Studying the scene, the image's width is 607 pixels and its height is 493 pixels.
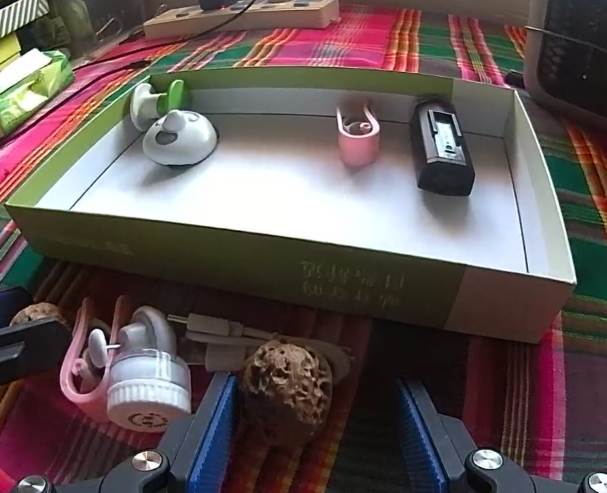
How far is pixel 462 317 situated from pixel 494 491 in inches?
2.65

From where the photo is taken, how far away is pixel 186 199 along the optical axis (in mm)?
199

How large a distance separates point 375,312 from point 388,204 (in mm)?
67

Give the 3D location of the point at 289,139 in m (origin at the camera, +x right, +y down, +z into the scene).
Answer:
(-0.008, -0.062, 0.227)

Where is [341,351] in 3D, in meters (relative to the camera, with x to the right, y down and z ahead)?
(0.013, 0.035, 0.131)

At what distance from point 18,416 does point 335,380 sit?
5.04 inches

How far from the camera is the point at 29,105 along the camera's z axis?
1.068ft

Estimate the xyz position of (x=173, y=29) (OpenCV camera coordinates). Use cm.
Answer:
(-16.9, -28.7, 45.4)

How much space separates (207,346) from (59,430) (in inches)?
2.71

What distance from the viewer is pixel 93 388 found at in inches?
4.52

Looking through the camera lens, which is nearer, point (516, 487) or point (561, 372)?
point (516, 487)

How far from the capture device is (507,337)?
125mm

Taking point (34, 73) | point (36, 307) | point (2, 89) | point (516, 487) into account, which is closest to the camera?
point (516, 487)

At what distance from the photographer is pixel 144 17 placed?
1.914 ft

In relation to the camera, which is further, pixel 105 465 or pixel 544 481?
pixel 105 465

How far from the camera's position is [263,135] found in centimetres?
23.4

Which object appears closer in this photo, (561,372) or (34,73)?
(561,372)

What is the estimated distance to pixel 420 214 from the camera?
176mm

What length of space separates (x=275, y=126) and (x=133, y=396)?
0.182m

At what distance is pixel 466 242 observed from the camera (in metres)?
0.162

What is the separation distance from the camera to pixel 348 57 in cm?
32.4

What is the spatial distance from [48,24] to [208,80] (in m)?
0.472

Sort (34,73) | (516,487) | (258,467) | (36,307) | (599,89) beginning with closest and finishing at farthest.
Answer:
(516,487), (258,467), (36,307), (599,89), (34,73)
